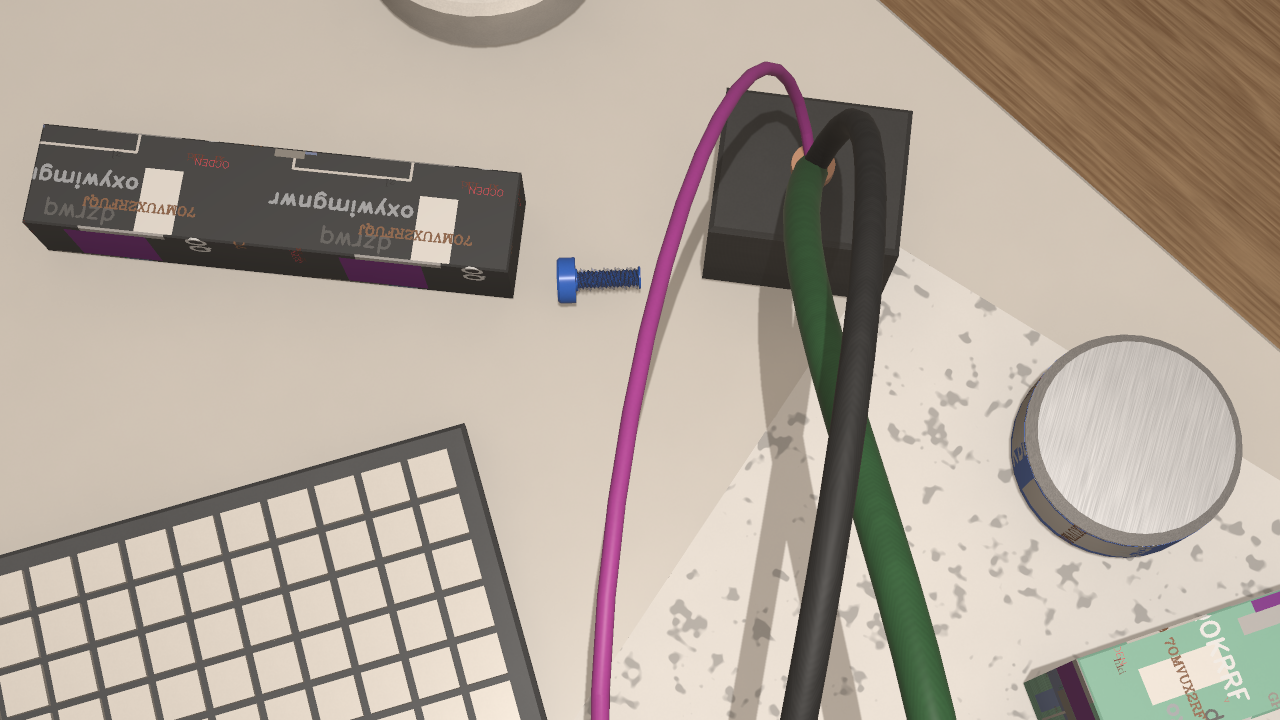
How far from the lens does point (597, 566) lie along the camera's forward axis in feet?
2.30

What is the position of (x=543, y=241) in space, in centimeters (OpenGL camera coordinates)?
(-4.1, 5.0, -73.8)

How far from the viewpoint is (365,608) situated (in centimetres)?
67.7

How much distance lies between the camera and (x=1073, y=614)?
69.5 centimetres

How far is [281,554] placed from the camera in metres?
0.68

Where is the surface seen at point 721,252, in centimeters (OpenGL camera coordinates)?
(3.3, 4.3, -69.7)

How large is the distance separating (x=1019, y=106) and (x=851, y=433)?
1.00m

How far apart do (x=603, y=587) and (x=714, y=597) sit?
0.894 feet

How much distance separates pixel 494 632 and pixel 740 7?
0.963ft

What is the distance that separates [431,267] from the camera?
701 mm

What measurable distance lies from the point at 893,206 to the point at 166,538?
12.28 inches

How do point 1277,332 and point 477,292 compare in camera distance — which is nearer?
point 477,292

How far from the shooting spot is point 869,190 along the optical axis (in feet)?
1.71

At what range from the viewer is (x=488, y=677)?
0.67 meters

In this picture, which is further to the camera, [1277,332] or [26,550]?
[1277,332]

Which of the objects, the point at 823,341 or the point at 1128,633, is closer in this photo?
the point at 823,341

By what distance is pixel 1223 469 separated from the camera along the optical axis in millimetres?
676
